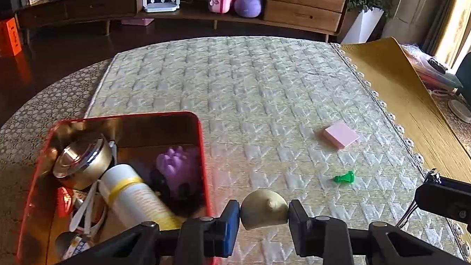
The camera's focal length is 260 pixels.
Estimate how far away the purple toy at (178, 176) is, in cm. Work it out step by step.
True size ≈ 5.2 cm
Edge pixels: (177, 147), (180, 199)
Size in pixels = √((180 - 177)² + (199 - 147)²) = 52 px
Depth = focal length × true size / size in pixels = 260 × 5.2 / 52 = 26.0 cm
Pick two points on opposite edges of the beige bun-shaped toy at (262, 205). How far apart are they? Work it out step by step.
True size ≈ 2.1 cm
Edge pixels: (260, 189), (266, 225)
Size in pixels = √((266 - 260)² + (225 - 189)²) = 36 px
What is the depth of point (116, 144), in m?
0.292
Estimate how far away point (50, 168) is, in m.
0.220
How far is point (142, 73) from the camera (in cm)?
42.9
